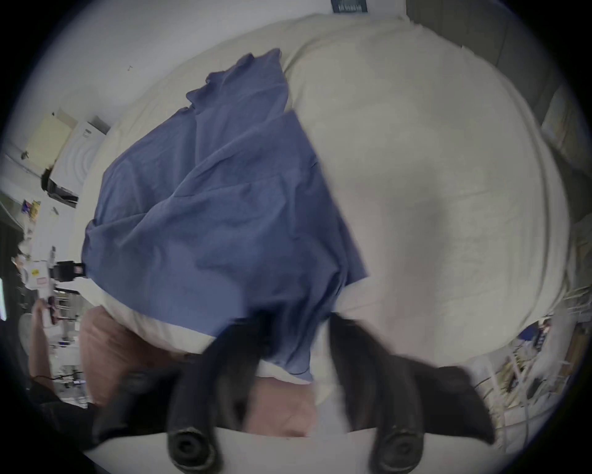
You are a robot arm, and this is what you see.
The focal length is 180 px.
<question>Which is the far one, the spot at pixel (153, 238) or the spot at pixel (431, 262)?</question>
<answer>spot at pixel (153, 238)</answer>
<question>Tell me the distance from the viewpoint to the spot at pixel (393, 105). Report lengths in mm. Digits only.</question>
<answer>134</answer>
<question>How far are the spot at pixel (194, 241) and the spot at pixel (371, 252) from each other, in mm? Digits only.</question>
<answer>148</answer>
